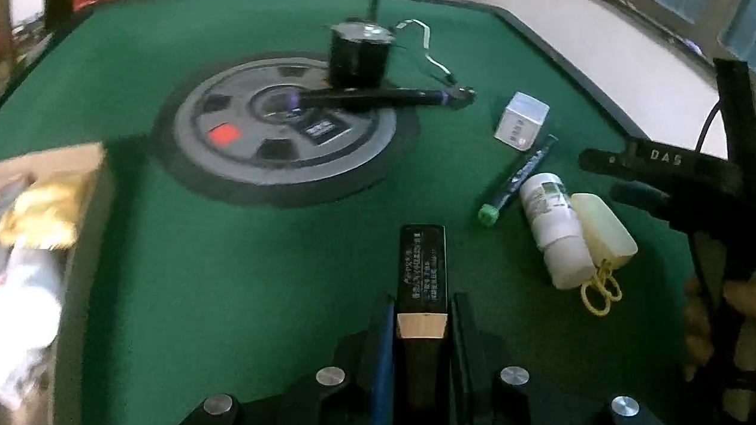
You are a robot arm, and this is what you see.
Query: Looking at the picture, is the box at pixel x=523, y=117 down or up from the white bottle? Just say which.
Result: Up.
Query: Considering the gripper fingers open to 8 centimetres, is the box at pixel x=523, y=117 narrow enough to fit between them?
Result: Yes.
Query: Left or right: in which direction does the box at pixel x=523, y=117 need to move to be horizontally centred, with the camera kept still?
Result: Left.
